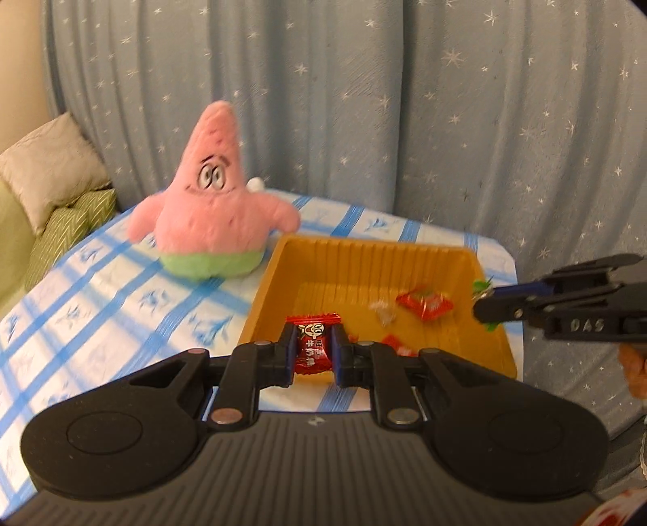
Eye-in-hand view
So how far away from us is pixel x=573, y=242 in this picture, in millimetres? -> 492 millimetres
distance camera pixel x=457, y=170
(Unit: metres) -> 0.552 metres
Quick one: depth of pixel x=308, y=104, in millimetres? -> 623 millimetres
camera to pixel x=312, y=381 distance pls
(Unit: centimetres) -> 29.8 centimetres
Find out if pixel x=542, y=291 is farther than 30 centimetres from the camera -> No
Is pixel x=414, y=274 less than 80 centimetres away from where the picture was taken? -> Yes
